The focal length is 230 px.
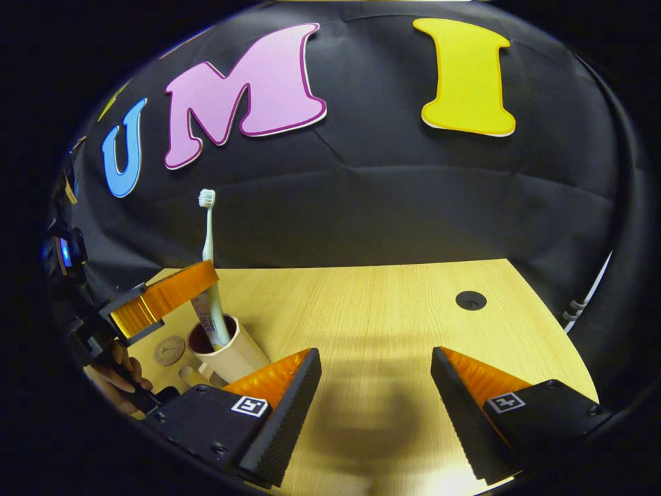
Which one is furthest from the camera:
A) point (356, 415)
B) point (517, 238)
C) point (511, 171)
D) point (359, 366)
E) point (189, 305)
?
point (189, 305)

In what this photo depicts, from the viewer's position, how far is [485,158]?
266mm

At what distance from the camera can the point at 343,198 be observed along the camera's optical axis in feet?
1.227

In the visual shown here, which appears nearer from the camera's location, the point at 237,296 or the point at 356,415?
the point at 356,415

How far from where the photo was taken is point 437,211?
0.347 m

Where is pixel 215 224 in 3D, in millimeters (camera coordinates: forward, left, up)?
(468, 274, 63)

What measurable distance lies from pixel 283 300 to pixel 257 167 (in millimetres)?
276

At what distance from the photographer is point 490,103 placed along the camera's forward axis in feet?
0.675

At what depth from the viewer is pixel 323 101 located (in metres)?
0.276

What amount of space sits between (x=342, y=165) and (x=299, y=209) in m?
0.123

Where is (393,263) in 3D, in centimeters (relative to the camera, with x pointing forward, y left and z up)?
(43.6, -12.8, -3.6)

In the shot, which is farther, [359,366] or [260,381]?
[359,366]

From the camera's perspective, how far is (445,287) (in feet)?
1.073

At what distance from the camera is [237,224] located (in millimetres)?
456

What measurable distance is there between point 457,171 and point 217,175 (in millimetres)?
442

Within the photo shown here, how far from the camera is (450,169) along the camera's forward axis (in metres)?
0.297

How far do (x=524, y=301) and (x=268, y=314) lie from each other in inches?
16.91

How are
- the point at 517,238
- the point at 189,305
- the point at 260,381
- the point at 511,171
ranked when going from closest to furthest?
the point at 260,381 → the point at 511,171 → the point at 517,238 → the point at 189,305

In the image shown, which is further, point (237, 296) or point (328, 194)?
point (237, 296)

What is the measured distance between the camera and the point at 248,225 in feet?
1.483

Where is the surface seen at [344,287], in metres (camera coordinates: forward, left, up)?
(0.393, -0.024, -0.081)

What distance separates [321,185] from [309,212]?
6.4 cm

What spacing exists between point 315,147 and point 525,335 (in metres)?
0.446
